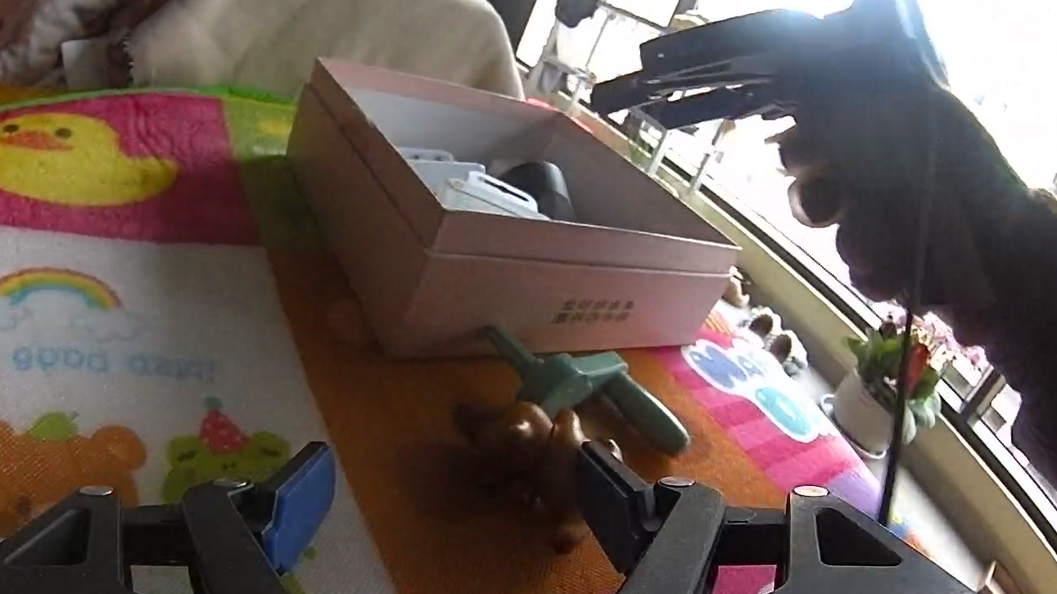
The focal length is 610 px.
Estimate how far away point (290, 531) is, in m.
0.10
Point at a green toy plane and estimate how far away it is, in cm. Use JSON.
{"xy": [581, 388], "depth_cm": 23.5}
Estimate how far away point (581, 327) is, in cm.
28.0
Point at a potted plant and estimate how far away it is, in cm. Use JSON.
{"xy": [886, 378], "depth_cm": 136.2}
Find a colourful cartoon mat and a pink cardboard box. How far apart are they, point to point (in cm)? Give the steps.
Colourful cartoon mat: at (41, 298), depth ≈ 19.0 cm
Pink cardboard box: at (532, 265), depth ≈ 24.3 cm
Offset in the image plane ≈ 18.4 cm
Depth offset = 24.3 − 19.0 = 5.3 cm
Distance = √(offset in the image plane² + depth offset²) = √(18.4² + 5.3²) = 19.1 cm
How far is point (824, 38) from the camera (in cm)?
19.9
